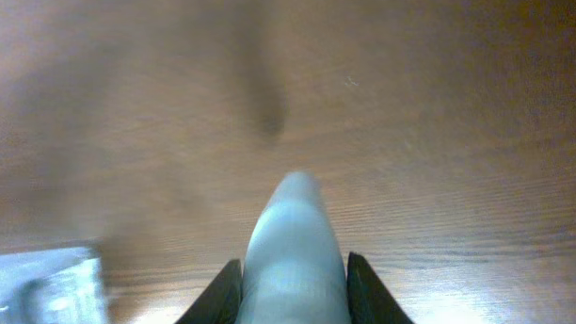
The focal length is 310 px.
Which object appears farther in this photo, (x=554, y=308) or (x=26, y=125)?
(x=26, y=125)

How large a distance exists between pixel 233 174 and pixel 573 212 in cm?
28.1

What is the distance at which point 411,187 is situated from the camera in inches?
10.37

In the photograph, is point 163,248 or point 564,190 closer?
point 564,190

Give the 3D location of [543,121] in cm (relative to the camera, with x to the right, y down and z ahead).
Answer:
(20.0, -3.2, 24.1)

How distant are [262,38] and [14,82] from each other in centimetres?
31.1

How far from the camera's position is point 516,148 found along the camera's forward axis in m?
0.245

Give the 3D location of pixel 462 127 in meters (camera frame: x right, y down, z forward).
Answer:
(0.144, -0.028, 0.253)

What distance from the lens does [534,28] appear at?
9.45 inches

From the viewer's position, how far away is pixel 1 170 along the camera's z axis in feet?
1.196

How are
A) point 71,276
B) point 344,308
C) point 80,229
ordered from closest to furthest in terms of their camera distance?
point 344,308 → point 71,276 → point 80,229

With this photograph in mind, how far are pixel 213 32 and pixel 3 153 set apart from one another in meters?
0.307

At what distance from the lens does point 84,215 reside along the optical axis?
1.114ft

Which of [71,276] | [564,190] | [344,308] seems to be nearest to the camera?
[344,308]

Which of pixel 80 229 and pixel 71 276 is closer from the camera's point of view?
pixel 71 276

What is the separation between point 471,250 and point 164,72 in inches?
12.99

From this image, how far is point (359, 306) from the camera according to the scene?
0.075 meters

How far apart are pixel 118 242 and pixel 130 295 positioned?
60 mm

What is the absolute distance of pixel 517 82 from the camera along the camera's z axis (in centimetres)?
24.4

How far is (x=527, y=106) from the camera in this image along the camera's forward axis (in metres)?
0.243

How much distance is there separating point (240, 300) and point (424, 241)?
222 mm

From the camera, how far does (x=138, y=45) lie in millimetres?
317

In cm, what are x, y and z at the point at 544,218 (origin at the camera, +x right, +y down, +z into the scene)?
(20.3, 4.5, 24.3)
